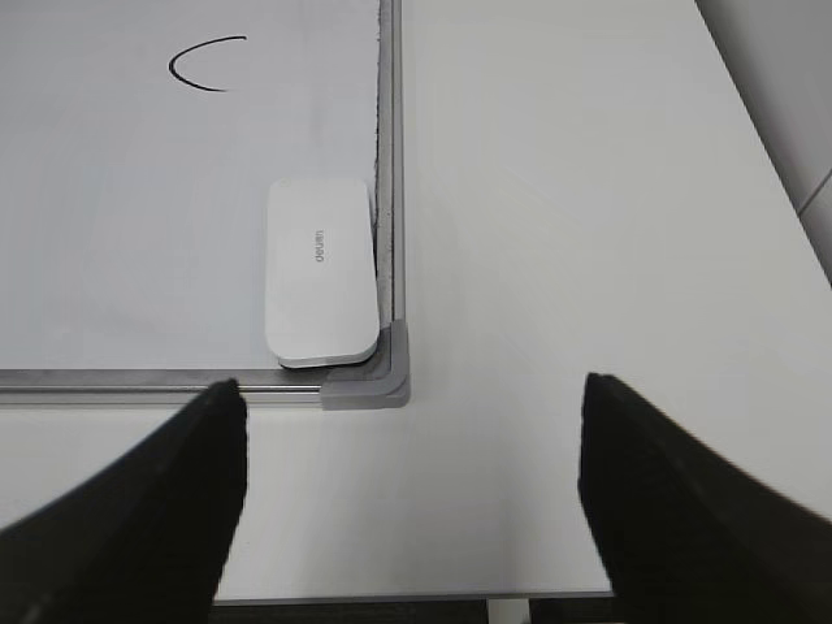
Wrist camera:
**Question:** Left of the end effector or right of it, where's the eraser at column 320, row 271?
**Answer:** left

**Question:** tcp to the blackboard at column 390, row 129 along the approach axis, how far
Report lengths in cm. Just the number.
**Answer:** 36.8

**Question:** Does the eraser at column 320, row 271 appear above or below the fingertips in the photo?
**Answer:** above

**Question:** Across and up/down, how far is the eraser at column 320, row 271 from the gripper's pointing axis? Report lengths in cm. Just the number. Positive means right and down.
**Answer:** [-5.0, 7.3]

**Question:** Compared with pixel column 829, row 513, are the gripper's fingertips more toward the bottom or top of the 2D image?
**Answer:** top

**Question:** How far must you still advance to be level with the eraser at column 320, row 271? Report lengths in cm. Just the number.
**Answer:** 24.9

